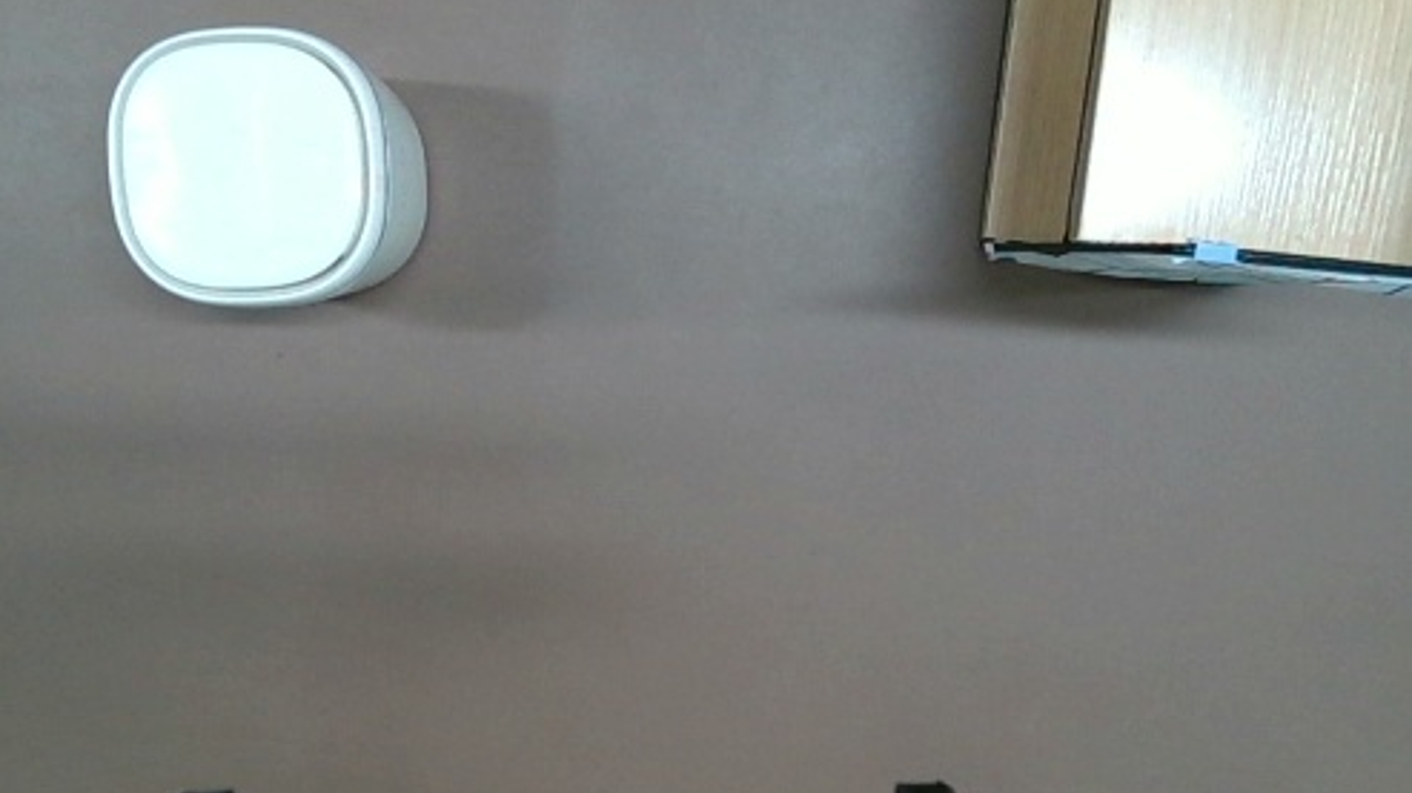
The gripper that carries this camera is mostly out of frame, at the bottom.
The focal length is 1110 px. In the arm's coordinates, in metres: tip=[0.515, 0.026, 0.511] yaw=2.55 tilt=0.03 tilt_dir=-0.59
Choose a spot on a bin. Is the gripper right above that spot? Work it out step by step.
Bin: at (259, 164)
Spot straight below the gripper: (663, 376)
Gap right in the picture: about -0.186 m
Gap up in the picture: about 0.119 m
Picture right, in the arm's axes = (cos(yaw), sin(yaw)) = (cos(2.55), sin(2.55)) = (-0.830, 0.558)
Picture up, in the arm's axes = (-sin(yaw), cos(yaw)) = (-0.558, -0.830)
Move = gap right * picture right + gap up * picture up = -0.186 * (-0.830, 0.558) + 0.119 * (-0.558, -0.830) = (0.088, -0.203) m
Target = tip + move = (0.515, 0.026) + (0.088, -0.203) = (0.603, -0.177) m
Length of the move = sqrt(0.088^2 + (-0.203)^2) = 0.221 m
Lined up (within 0.02 m)? 0.221 >= 0.02, so no
